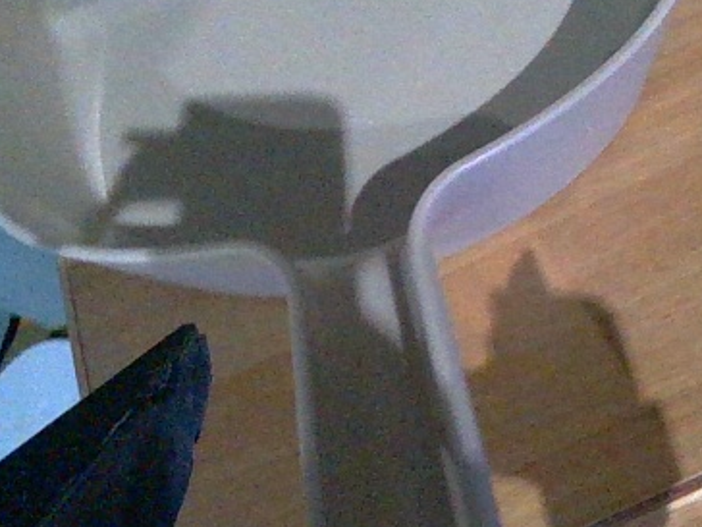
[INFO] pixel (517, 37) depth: 24.3 cm
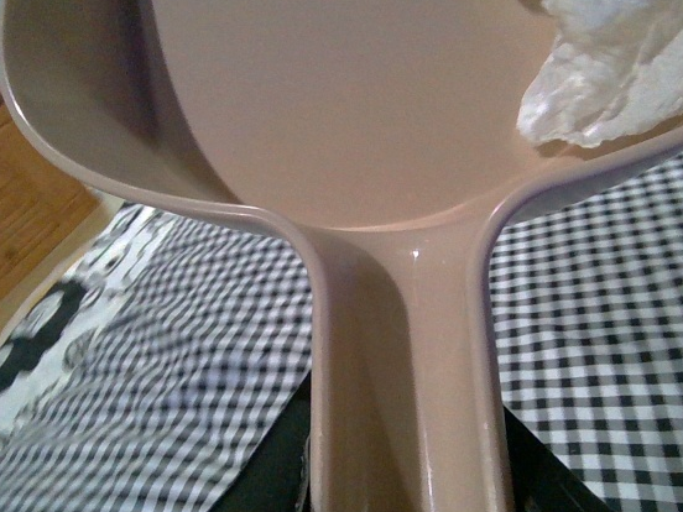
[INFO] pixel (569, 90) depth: 14.5 cm
